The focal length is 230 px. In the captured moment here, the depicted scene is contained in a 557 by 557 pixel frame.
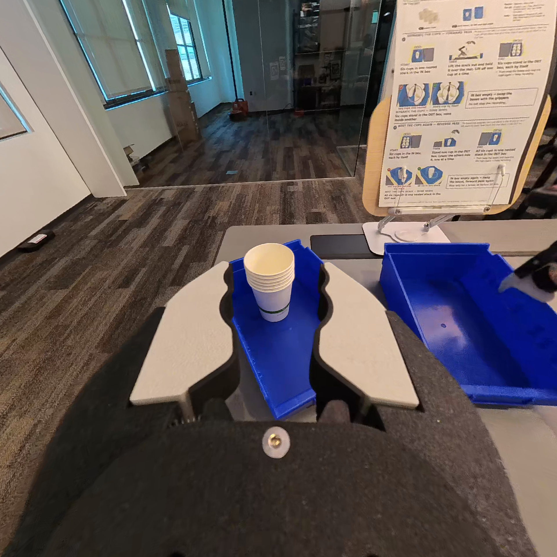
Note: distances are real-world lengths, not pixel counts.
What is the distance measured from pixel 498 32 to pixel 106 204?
335.7cm

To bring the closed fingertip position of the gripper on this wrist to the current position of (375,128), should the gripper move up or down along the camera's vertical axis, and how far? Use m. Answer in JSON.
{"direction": "up", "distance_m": 0.305}

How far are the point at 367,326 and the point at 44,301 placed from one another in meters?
2.237

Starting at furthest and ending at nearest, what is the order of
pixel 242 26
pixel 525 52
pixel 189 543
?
1. pixel 242 26
2. pixel 525 52
3. pixel 189 543

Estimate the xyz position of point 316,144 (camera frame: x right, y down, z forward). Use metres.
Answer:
(0.656, -2.329, 4.049)

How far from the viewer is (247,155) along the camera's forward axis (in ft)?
12.472

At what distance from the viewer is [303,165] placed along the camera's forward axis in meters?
3.297

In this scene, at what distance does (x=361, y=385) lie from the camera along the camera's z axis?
0.213ft

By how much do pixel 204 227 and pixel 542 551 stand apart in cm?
231.3

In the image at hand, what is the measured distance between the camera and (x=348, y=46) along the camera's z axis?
458.3 cm

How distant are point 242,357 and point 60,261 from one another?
232.1 cm

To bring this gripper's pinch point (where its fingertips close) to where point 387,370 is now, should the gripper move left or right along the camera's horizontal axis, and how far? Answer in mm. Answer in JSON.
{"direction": "right", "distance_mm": 33}

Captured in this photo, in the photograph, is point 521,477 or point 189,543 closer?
point 189,543

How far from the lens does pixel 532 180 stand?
2.522 metres

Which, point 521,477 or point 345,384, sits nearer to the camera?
point 345,384

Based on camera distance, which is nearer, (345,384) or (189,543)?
(189,543)

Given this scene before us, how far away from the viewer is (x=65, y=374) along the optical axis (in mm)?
1204

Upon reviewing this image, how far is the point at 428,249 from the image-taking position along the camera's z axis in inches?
20.03

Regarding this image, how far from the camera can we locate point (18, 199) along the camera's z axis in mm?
2086

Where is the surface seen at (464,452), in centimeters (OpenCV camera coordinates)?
(4.1, 3.9, 5.2)

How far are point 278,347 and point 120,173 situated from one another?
3.551m

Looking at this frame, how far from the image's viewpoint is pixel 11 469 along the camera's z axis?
92.5cm

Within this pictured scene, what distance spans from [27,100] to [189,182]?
5.005ft

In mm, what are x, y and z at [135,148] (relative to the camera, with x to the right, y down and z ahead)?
(-2228, -2025, 3629)

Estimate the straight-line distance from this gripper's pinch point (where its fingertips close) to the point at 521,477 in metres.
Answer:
0.440

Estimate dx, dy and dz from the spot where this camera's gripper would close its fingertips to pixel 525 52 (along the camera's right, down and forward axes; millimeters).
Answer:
(461, -413, 290)

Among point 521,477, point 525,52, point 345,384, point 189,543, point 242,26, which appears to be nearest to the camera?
point 189,543
